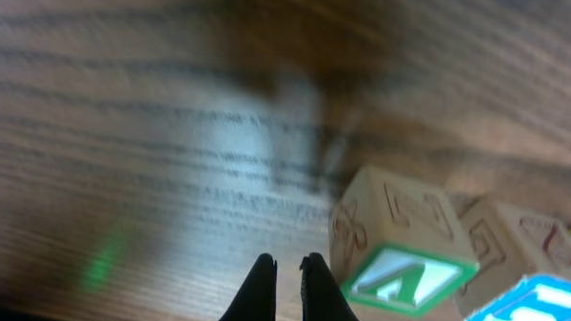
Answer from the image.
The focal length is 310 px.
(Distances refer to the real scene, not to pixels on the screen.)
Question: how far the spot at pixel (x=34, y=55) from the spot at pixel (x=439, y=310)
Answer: The distance is about 18.7cm.

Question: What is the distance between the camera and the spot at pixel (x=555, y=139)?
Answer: Its depth is about 8.9cm.

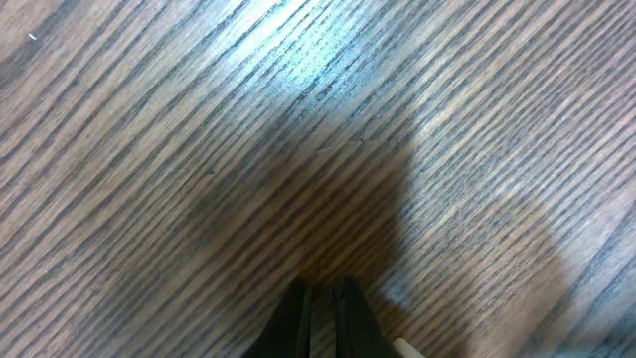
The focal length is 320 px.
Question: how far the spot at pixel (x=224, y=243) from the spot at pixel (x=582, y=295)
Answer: The distance is about 11.2cm.

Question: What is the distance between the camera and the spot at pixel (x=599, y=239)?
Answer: Its depth is about 9.8cm.

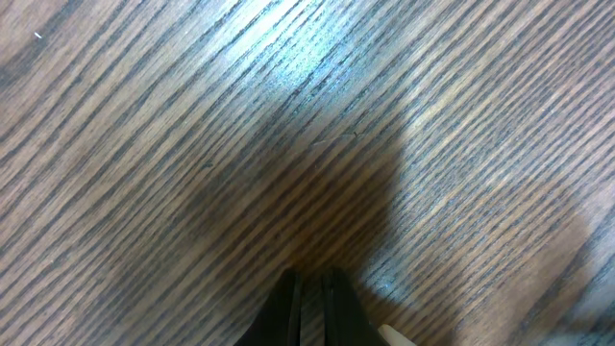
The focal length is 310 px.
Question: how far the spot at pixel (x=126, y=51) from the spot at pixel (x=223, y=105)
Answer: The distance is about 3.0cm.

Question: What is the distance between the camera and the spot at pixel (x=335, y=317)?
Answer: Its depth is about 6.6cm.

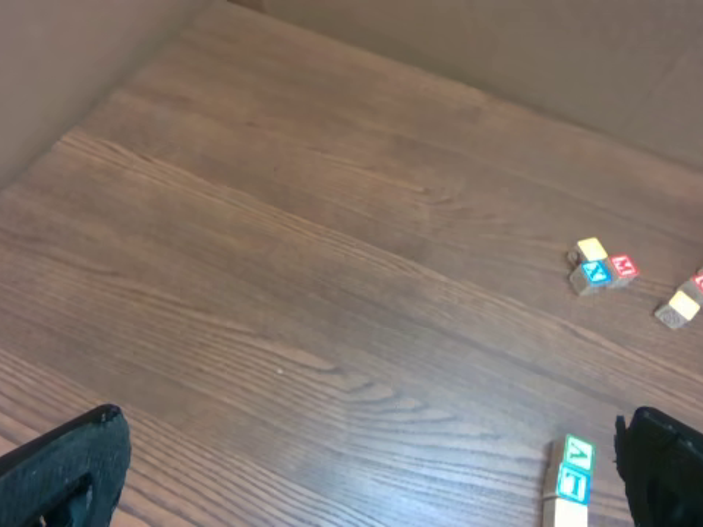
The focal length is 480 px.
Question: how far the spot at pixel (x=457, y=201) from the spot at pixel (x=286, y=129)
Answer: The distance is about 26.3cm.

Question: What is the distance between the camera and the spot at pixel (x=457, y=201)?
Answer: Its depth is about 64.6cm.

